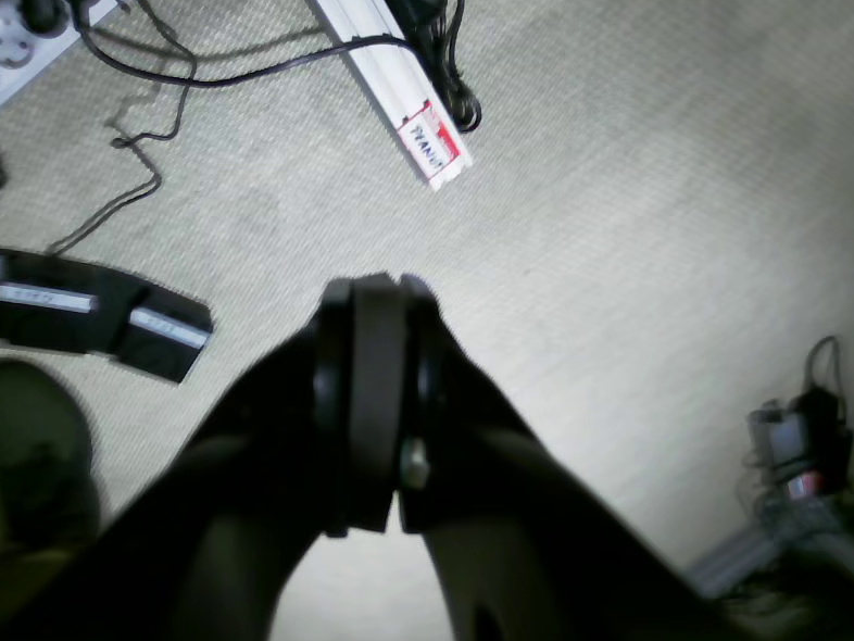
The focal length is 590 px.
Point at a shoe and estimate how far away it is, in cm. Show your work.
Pixel: (35, 428)
Opposite edges: (21, 360), (56, 548)
Size in the image = sqrt((56 - 21)^2 + (548 - 360)^2) = 191 px
Physical size: about 26.4 cm
Distance = focal length * physical size / size in the image = 590 * 26.4 / 191 = 81.5 cm
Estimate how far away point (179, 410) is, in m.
0.88
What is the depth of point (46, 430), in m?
0.80
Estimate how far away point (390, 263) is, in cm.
84.5
